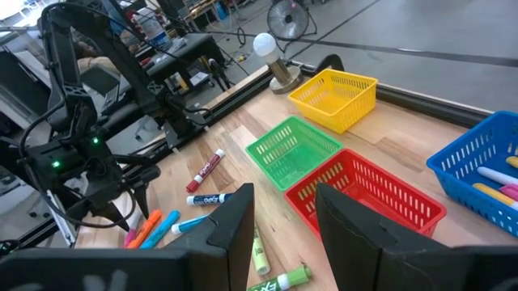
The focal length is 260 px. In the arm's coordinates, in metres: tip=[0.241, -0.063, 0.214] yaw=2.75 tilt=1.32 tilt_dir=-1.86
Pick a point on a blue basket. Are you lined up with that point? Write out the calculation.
Blue basket: pixel (486, 145)
Going straight down, the gripper lands: below the image
Gap right in the image ≈ 0.196 m
Gap up in the image ≈ 0.171 m
Image right, in the arm's axes = (cos(yaw), sin(yaw)) = (cos(2.75), sin(2.75)) = (-0.924, 0.382)
Image up, in the arm's axes = (-sin(yaw), cos(yaw)) = (-0.382, -0.924)
Move = gap right × image right + gap up × image up = 0.196 × (-0.924, 0.382) + 0.171 × (-0.382, -0.924) = (-0.246, -0.083) m
New position = tip + move = (0.241, -0.063) + (-0.246, -0.083) = (-0.005, -0.146) m
Length of the move = √((-0.246)² + (-0.083)²) = 0.260 m
Lined up (within 0.02 m)? 0.260 ≥ 0.02, so no
